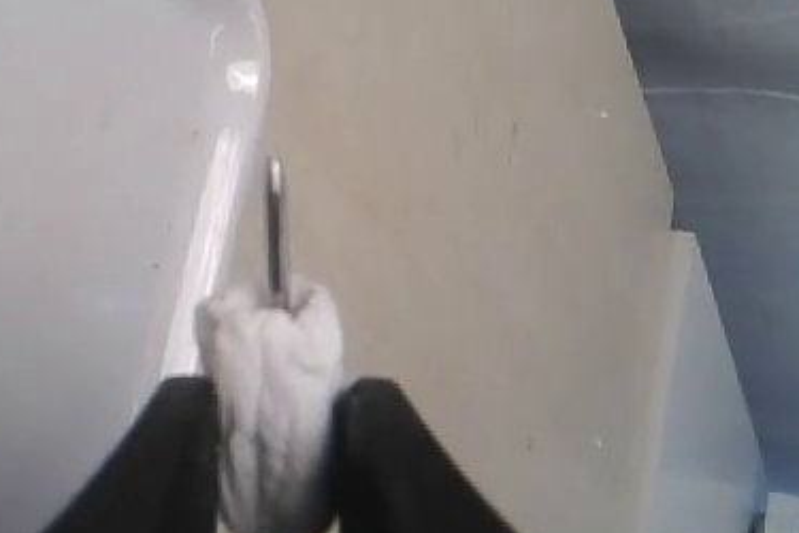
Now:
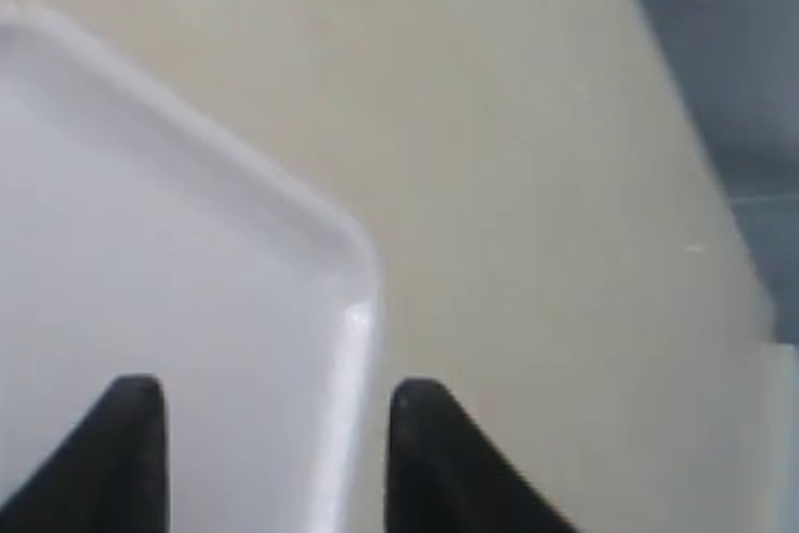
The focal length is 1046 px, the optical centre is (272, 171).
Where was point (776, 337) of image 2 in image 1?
[673, 225]
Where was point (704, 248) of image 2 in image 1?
[613, 120]
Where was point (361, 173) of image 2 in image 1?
out of view
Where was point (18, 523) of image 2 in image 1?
on the gripper
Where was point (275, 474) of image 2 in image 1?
[137, 231]
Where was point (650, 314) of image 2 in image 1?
[556, 171]
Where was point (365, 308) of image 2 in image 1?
[250, 68]
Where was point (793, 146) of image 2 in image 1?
[708, 32]
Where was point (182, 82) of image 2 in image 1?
out of view
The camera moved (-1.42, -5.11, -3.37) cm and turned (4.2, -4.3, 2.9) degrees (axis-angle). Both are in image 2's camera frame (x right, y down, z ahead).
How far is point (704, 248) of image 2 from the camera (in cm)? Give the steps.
In image 1: (613, 120)
Lens distortion: small
Without the rotation = (613, 120) rotated by (-4.2, 4.3, -2.9) degrees = (700, 177)
Shift in y = 177 − 248 = -71 px
Pixels from centre = 177 − 171 = 6 px
Depth = (focal length × move down − pixels from centre × move ahead) / shift = (1046 × (-5.11) − 6 × (-3.37)) / (-71) = (-5345.06 − (-20.22)) / (-71) = -5324.84 / (-71) = 75.0 cm
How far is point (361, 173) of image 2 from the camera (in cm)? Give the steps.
In image 1: out of view, so can't triangulate
Depth ≈ 35.8 cm
